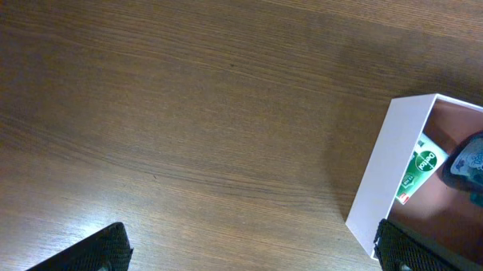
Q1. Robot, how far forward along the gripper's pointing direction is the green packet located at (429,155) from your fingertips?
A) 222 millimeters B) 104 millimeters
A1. A

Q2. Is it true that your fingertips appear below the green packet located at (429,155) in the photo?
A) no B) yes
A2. B

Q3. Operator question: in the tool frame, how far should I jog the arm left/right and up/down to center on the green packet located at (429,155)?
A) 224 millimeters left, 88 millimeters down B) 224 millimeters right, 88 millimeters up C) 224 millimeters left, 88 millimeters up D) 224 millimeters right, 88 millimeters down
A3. D

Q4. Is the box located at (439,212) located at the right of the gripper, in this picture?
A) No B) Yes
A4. B

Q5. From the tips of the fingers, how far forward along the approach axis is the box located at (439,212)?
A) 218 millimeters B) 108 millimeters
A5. A

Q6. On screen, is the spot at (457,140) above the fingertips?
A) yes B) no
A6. A

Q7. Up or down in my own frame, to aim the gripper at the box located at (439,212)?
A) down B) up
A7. A

